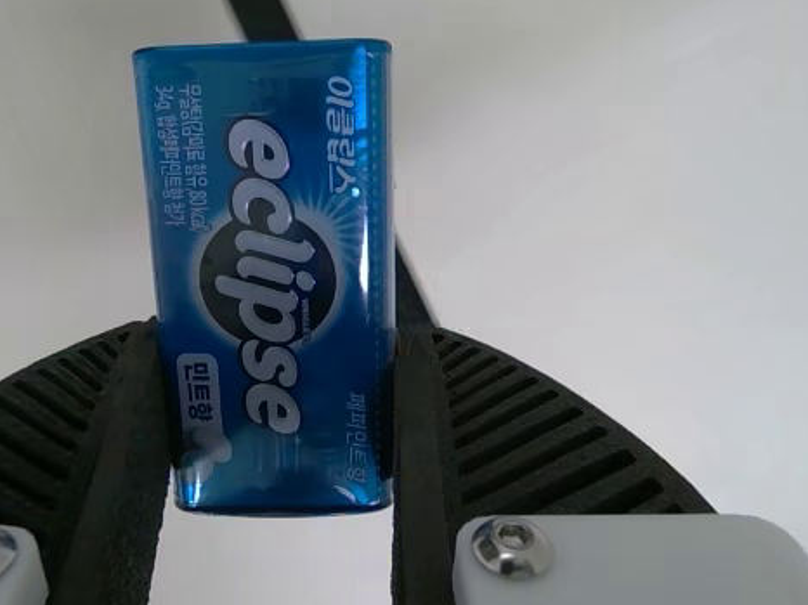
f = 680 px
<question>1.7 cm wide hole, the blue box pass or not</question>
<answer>No</answer>
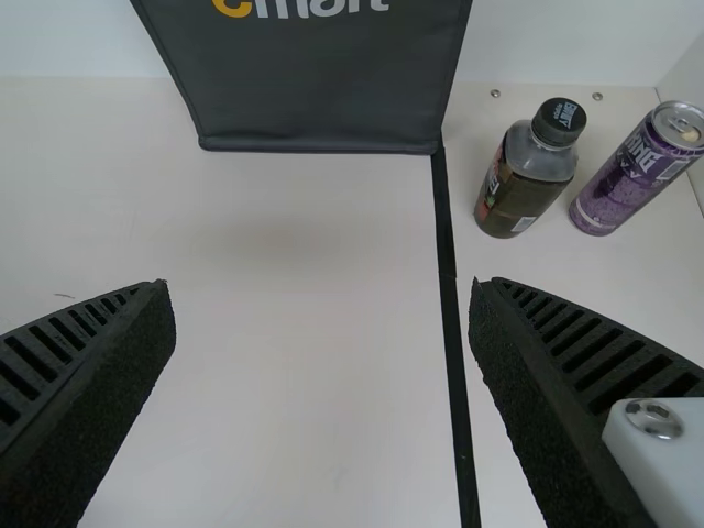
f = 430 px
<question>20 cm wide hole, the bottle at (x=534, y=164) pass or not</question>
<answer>Yes</answer>
